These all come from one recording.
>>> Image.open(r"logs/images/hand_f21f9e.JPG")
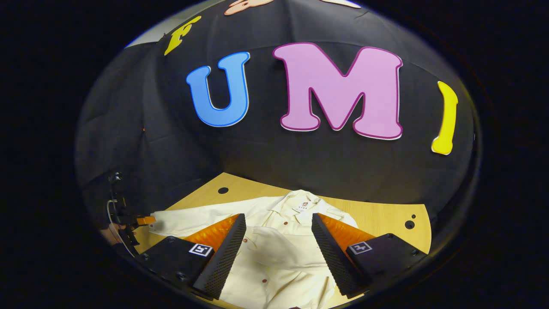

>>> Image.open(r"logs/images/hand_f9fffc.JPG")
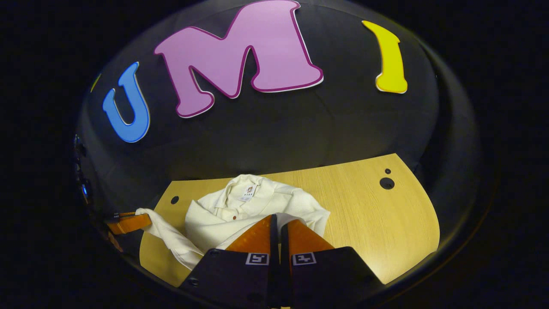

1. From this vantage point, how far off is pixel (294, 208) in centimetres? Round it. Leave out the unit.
35
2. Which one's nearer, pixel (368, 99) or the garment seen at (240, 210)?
pixel (368, 99)
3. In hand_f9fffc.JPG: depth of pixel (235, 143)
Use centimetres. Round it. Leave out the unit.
38
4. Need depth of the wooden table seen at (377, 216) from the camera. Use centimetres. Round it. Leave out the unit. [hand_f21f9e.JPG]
37
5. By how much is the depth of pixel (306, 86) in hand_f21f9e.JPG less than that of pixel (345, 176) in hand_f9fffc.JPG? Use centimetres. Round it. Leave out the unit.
11
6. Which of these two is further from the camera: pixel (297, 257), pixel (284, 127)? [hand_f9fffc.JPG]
pixel (284, 127)
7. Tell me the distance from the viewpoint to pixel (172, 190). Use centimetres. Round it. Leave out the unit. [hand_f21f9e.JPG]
72
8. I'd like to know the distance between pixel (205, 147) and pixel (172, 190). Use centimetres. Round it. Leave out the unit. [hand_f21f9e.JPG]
47
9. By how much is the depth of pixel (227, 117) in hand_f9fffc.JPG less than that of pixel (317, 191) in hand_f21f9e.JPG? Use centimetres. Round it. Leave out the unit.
23
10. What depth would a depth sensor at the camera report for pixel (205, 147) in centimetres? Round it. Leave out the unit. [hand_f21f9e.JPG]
63
